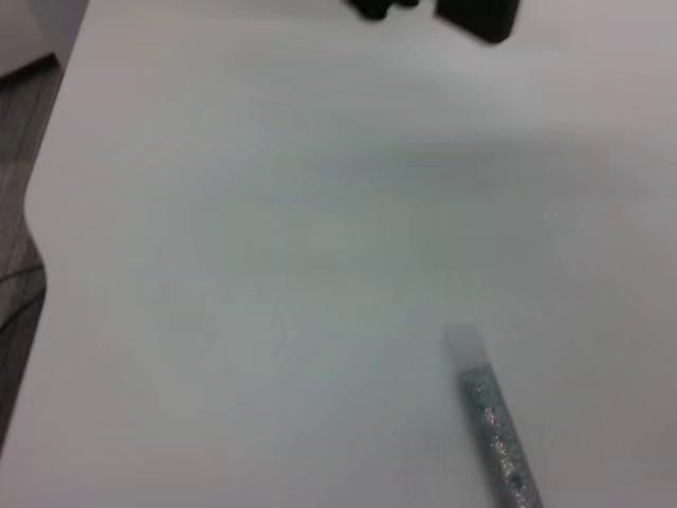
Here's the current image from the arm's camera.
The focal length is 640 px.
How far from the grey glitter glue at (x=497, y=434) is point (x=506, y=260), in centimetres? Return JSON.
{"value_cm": 7.7}

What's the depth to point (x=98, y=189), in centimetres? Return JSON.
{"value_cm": 31.0}

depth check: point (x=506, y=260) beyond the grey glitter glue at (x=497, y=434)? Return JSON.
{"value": true}

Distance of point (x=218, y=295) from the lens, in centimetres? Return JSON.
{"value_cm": 27.6}

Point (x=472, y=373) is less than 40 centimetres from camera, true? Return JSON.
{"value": true}

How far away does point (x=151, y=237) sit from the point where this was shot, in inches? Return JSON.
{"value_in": 11.6}

